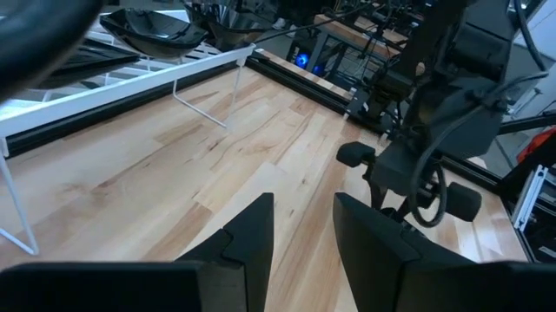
Up or down from the gripper's aim in the wrist cam: how far to the glossy black plate at pixel (157, 34), in centimetres? Reply in plain English. Looks like 8.0 cm up.
i need the depth for the glossy black plate at pixel (157, 34)
I need it in centimetres. Reply in plain English. 30.4 cm.
How far is the glossy black plate at pixel (157, 34) displaced sideways from the gripper fingers, in centimetres? Reply in plain English. 14.4 cm to the left.
